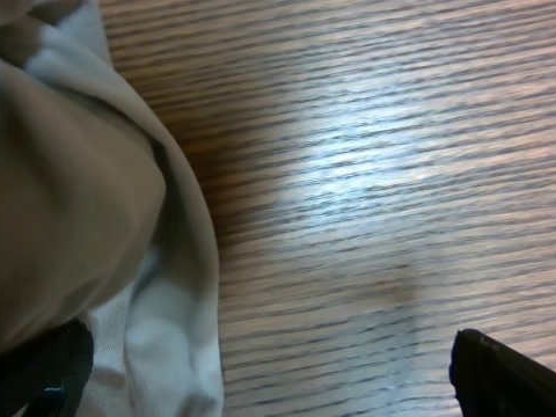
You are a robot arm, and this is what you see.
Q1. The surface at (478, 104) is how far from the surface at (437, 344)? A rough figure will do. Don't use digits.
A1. seven centimetres

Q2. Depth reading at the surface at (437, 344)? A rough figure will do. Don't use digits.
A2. twelve centimetres

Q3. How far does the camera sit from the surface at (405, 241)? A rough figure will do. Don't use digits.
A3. eleven centimetres

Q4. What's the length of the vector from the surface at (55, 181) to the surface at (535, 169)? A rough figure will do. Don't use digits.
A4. fourteen centimetres

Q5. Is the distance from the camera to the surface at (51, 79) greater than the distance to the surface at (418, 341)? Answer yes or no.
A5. no

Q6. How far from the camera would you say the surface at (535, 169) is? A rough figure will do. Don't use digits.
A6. eleven centimetres

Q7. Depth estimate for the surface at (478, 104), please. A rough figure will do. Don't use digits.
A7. eleven centimetres

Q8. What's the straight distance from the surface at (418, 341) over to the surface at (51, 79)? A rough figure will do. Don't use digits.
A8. thirteen centimetres

